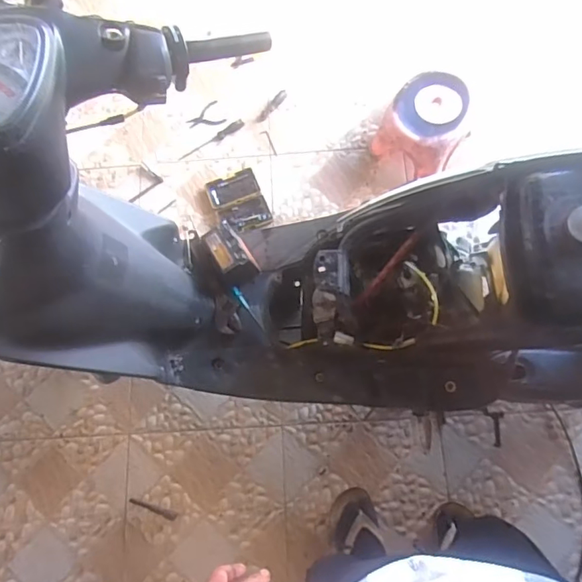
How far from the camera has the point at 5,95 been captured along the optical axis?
1.663 feet

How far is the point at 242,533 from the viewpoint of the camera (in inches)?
49.24

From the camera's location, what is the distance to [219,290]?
1.184m

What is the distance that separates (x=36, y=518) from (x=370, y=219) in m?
1.086

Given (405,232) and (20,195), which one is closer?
(20,195)

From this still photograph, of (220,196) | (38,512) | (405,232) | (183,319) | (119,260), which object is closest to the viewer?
(119,260)

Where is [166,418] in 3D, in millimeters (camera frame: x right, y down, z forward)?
(-322, 331, 1345)

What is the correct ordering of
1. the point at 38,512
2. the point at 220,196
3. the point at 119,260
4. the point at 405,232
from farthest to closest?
1. the point at 220,196
2. the point at 38,512
3. the point at 405,232
4. the point at 119,260

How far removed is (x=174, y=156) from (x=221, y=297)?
618 millimetres

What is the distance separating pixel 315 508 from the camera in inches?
49.92

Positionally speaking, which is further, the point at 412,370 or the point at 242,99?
the point at 242,99

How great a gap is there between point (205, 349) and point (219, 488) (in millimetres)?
380

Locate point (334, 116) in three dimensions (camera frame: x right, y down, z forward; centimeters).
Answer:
(13.4, -53.8, 159.8)

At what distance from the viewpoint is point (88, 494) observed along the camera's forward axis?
1.295 meters

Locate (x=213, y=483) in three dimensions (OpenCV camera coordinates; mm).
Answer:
(-193, 482, 1300)

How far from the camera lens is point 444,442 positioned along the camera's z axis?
1.307 m

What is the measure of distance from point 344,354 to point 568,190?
48.0 cm

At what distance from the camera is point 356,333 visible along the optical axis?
91.9 cm

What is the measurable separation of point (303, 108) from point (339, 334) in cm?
94.7

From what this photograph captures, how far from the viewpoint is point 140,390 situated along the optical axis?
136.2 cm

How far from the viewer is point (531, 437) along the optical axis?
4.302 ft

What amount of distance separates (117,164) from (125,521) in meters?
1.001

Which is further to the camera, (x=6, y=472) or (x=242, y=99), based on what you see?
(x=242, y=99)
